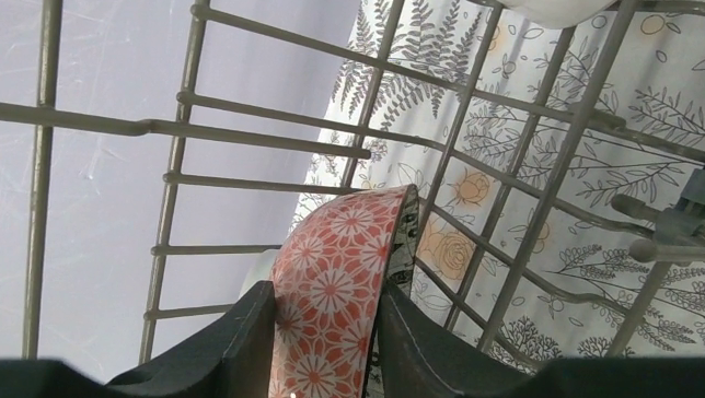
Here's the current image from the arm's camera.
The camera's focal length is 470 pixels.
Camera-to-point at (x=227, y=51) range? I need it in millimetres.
360 millimetres.

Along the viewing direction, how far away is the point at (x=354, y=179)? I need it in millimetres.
339 millimetres.

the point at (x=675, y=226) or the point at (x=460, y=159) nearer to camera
The point at (x=675, y=226).

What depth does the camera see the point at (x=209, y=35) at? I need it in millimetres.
347 millimetres.

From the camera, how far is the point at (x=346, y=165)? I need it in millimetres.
336 millimetres.

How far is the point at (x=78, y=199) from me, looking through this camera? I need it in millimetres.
342 millimetres.

